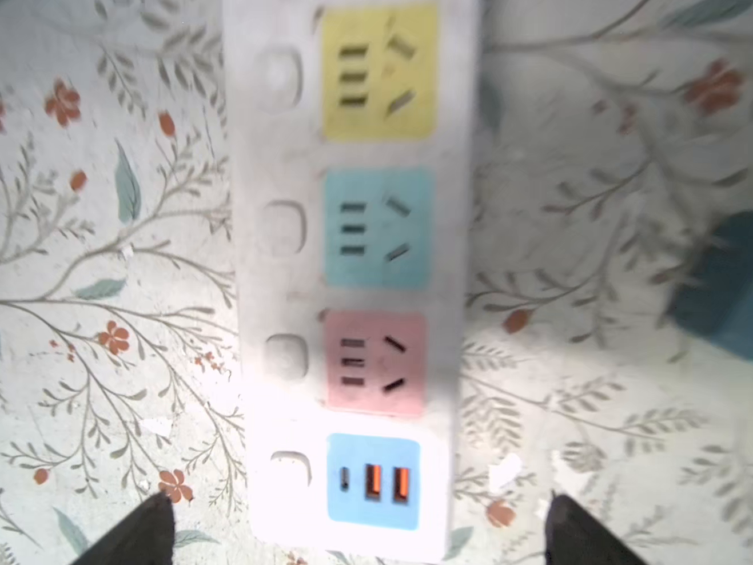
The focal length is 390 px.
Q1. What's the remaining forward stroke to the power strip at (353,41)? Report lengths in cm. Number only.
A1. 7.0

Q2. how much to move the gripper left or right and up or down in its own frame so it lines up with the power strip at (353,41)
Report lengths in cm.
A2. left by 0.1; up by 9.9

